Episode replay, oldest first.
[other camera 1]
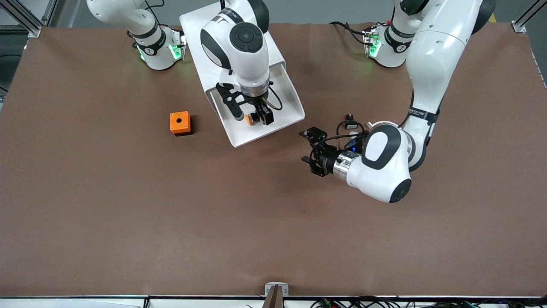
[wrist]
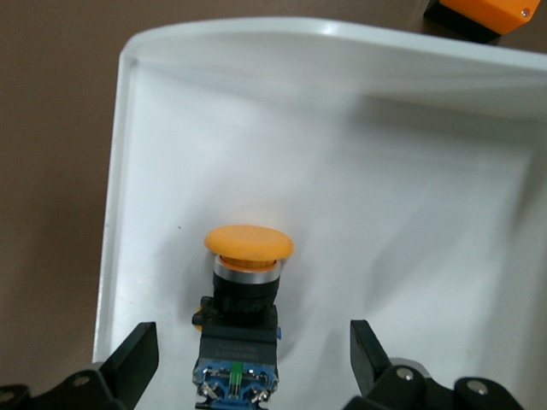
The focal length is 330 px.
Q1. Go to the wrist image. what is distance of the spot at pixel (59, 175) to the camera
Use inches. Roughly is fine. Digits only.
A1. 15

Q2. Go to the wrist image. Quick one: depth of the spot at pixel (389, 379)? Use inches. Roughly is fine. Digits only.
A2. 4

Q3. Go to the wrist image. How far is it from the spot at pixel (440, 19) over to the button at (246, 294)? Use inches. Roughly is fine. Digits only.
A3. 15

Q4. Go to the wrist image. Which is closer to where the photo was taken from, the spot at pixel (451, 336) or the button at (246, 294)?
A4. button at (246, 294)

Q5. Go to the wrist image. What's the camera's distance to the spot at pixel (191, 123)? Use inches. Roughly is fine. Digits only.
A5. 6

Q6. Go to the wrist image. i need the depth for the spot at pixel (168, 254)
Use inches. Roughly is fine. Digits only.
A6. 7

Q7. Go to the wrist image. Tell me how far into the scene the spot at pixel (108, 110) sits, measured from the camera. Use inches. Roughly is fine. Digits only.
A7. 14

